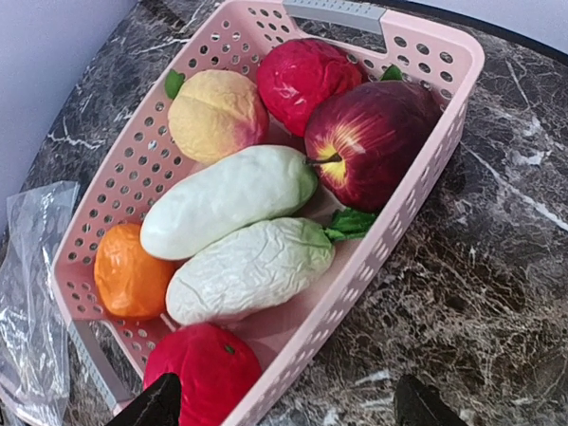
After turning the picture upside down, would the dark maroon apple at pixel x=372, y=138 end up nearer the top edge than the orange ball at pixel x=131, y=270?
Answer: no
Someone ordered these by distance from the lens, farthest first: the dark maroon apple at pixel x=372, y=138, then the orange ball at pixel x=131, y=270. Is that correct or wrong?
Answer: wrong
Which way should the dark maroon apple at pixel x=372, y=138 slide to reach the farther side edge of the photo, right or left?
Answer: left
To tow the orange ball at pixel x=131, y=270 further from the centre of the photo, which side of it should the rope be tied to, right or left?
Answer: left
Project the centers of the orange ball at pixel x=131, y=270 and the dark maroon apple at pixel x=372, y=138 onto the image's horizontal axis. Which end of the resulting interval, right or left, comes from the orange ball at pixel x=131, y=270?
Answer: left
